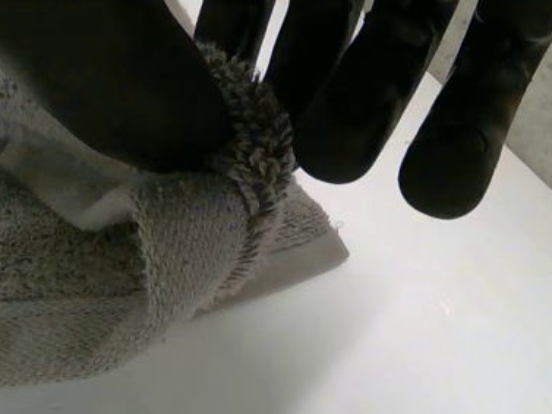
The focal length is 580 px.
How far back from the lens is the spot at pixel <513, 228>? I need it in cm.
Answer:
47.7 cm
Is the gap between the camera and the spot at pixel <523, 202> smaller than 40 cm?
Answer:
no
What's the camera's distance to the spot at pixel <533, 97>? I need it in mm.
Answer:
594 mm
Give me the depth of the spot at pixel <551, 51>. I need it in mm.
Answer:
577 mm
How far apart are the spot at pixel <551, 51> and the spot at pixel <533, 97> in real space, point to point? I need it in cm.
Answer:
4.6 cm
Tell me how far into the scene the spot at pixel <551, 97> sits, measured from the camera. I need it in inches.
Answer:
23.1 in
